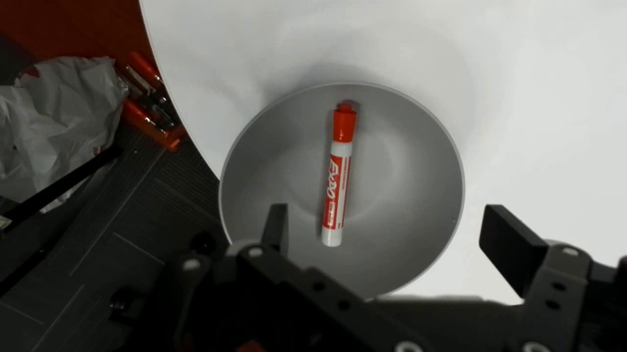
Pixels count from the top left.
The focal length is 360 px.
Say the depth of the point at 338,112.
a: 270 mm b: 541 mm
a
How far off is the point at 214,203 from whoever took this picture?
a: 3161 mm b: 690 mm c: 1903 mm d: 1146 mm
d
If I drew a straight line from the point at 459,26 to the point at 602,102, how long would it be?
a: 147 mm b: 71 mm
a
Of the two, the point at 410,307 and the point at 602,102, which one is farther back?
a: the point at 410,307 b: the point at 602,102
b
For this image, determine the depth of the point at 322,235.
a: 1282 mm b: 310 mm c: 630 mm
b
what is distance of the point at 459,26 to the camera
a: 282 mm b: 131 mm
a
